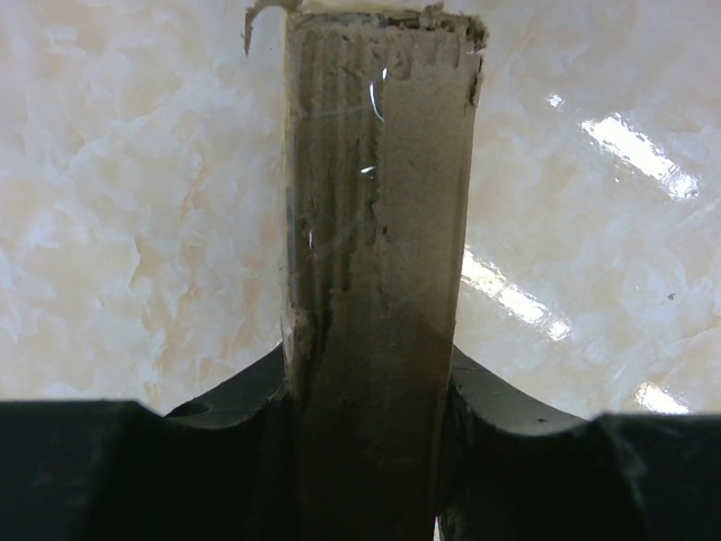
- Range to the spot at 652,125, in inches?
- approx. 7.5 in
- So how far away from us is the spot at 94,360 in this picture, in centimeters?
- approx. 23.7 cm
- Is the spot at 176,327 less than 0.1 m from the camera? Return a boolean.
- false
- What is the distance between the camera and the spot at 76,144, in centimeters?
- approx. 21.1 cm
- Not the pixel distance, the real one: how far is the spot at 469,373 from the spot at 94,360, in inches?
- approx. 8.8 in
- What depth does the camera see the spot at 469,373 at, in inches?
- approx. 3.7 in
